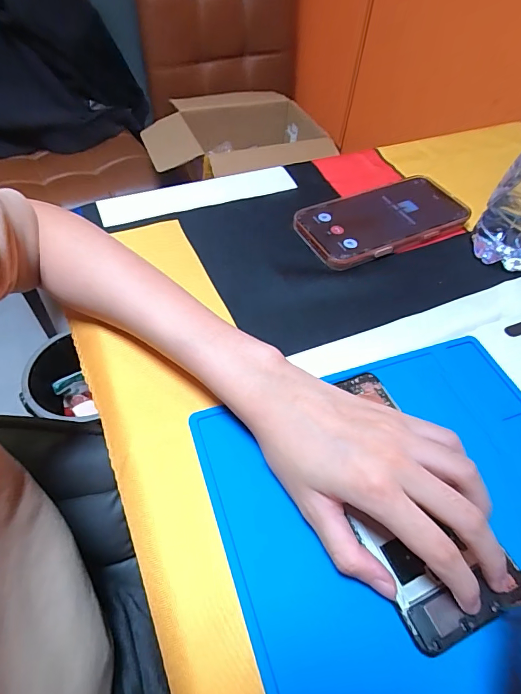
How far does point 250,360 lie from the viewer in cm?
24.5

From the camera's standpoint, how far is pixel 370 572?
0.20 metres

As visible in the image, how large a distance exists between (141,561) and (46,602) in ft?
0.45

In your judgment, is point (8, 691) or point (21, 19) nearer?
point (8, 691)

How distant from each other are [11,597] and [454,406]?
0.35 meters

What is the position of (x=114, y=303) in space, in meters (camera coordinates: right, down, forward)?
(-0.099, -0.030, 0.275)

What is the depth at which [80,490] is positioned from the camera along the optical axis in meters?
0.43

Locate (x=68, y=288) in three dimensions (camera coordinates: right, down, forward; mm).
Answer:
(-138, -42, 292)

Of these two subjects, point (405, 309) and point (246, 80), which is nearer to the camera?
point (405, 309)

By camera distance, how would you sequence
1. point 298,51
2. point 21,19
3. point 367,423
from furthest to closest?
point 298,51 → point 21,19 → point 367,423

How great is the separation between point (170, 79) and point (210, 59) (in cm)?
13.5

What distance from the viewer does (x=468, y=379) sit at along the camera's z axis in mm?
303

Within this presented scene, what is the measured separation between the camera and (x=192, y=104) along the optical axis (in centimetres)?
99.0

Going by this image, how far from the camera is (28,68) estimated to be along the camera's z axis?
102.4cm

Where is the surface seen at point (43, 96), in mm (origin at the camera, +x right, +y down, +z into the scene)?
(-565, -651, 1062)

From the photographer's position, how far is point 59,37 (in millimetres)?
1003

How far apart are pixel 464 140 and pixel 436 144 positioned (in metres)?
0.04

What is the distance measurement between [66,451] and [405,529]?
357mm

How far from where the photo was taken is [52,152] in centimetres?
105.9

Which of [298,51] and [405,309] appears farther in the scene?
[298,51]

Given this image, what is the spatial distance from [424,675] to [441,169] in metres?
0.49

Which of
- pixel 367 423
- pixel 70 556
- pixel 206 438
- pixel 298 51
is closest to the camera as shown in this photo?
pixel 367 423

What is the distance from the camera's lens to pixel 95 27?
106.9 cm
